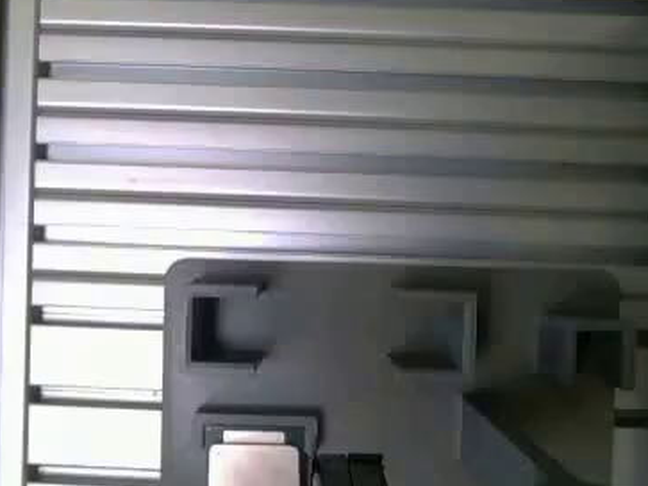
- Camera distance of the cpu seen at (250, 477) in mm? Answer in JSON.
- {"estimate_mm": 321}
- Check whether the distance from the camera to point (113, 402) is below 570 millimetres. Answer in JSON.
- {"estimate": true}
- I need the actual distance from the cpu seen at (250, 477) to point (420, 249), not the on-screen one. [mm] Answer in JSON.
- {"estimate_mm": 134}
- I'd like to know the distance between point (413, 236) and point (113, 402). [mm] Answer in JSON.
- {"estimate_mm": 168}
- Estimate the distance between the camera and point (413, 236). [mm] Answer in JSON.
- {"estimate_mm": 344}
- Camera-to-point (231, 190) range in mm? Answer in JSON.
- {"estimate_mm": 342}
- Work out how far point (29, 111) is from the camera's viewpoint. [mm] Answer in JSON.
- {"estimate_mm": 338}
